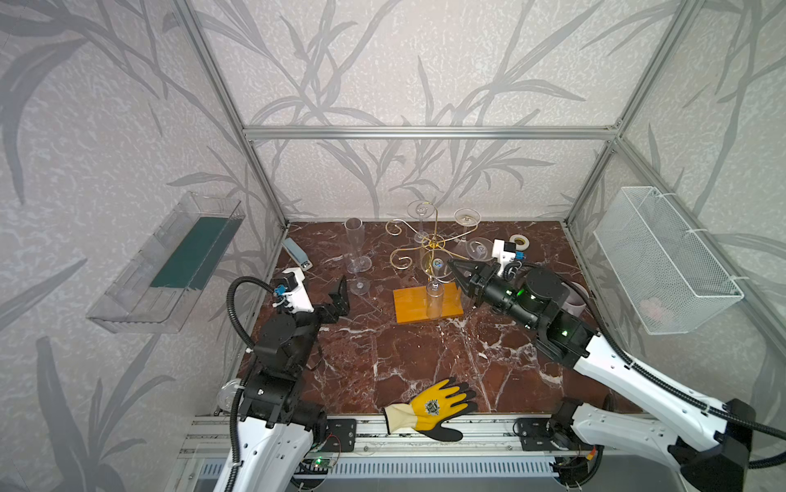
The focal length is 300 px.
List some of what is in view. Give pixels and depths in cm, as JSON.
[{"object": "clear wine glass", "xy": [421, 210], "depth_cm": 78.8}, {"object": "pink item in basket", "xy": [648, 307], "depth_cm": 75.3}, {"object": "white wire mesh basket", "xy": [674, 281], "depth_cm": 63.7}, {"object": "green circuit board", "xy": [324, 463], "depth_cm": 71.4}, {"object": "yellow black work glove", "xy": [449, 399], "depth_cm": 79.0}]
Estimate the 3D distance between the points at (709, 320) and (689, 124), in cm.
47.3
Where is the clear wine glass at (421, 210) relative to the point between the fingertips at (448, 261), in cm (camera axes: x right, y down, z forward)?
-5.5, -12.7, 14.5
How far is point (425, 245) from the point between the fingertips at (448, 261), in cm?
11.0
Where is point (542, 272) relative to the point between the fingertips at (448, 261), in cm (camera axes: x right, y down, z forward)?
14.1, 1.2, -13.8
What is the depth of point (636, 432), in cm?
52.9
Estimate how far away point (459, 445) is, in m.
0.745
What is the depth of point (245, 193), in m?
1.026
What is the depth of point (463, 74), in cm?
86.0
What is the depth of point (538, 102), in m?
0.921
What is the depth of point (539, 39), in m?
0.793
